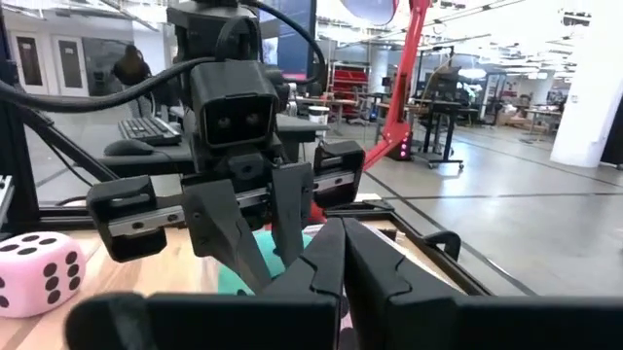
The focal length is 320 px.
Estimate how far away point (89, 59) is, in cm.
480.8
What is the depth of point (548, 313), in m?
0.035
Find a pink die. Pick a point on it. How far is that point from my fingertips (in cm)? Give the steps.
Where the fingertips would meet: pixel (342, 229), depth ≈ 10.9 cm
Pink die: pixel (42, 257), depth ≈ 37.6 cm
Forward = object depth − fingertip depth = 37.6 − 10.9 = 26.7 cm
Right of the fingertips ≈ -33.3 cm
Down from the fingertips ≈ 7.9 cm
Distance = √(forward² + right² + down²) = √(26.7² + (-33.3)² + 7.9²) = 43.4 cm
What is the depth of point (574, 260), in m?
2.354
